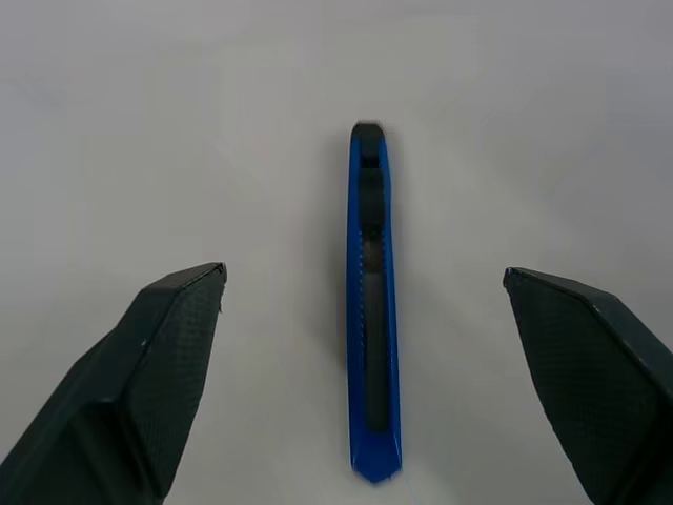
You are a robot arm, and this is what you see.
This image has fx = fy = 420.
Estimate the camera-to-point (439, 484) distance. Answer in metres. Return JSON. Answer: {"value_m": 0.110}
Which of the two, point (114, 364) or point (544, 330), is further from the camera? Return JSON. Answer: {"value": "point (544, 330)"}
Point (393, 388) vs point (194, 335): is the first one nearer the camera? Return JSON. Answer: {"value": false}
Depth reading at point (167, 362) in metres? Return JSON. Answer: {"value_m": 0.069}
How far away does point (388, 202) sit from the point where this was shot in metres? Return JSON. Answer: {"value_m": 0.157}
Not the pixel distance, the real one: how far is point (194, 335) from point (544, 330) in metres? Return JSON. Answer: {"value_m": 0.070}
